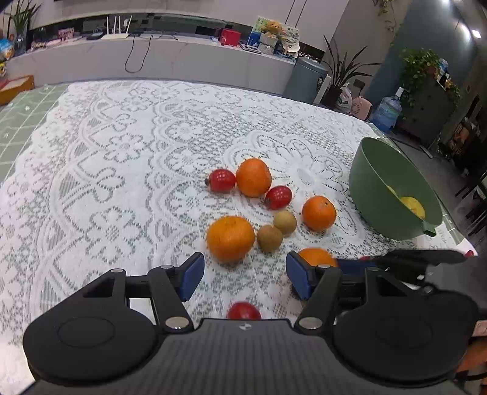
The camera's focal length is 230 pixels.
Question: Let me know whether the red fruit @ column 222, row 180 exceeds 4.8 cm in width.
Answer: No

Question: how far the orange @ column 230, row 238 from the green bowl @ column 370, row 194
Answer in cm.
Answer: 21.3 cm

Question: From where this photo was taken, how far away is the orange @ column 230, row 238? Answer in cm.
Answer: 20.1 cm

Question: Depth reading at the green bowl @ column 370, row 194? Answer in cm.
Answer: 28.7 cm

